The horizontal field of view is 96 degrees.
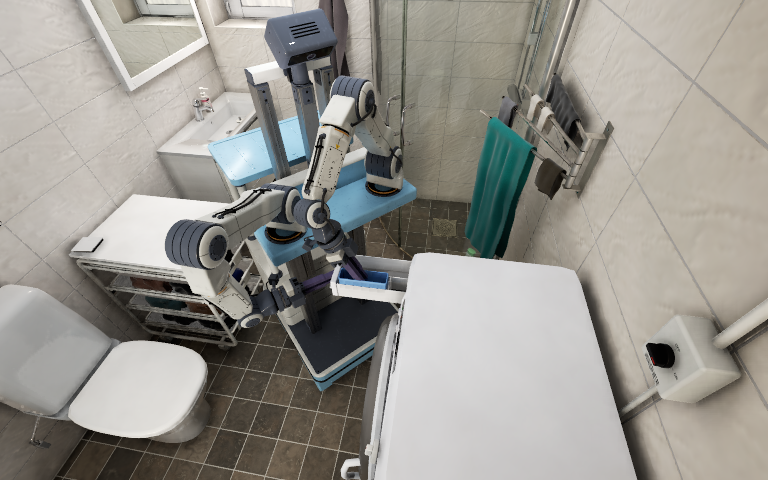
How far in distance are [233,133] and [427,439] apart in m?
1.984

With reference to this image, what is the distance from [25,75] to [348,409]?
192.7 centimetres

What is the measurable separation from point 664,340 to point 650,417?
18.9 centimetres

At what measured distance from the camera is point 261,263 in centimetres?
160.6

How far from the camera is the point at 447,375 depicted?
72.6 centimetres

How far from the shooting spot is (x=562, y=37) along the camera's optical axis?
1.196 meters

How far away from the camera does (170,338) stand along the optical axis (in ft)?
6.528

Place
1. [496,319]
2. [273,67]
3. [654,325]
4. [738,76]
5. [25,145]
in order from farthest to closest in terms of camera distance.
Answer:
1. [25,145]
2. [273,67]
3. [496,319]
4. [654,325]
5. [738,76]

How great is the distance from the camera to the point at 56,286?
4.846ft

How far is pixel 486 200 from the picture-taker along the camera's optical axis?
1.407m

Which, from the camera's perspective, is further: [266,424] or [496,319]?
[266,424]

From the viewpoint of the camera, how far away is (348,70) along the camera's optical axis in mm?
2217

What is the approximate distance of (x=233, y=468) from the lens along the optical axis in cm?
156.7

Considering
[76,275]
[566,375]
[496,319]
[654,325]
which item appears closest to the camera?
[654,325]

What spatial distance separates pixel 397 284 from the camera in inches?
37.86

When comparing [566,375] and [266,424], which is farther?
[266,424]

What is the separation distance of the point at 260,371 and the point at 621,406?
1.695 m

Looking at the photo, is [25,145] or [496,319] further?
[25,145]

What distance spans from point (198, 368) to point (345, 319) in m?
0.707

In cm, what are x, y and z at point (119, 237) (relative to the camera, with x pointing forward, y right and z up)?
(156.0, -119.9, 1.1)

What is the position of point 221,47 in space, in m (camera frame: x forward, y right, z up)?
(2.269, -1.071, 1.269)

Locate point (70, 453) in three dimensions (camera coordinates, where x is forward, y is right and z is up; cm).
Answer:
(161.6, -147.1, -100.2)

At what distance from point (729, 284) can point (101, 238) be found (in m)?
2.039
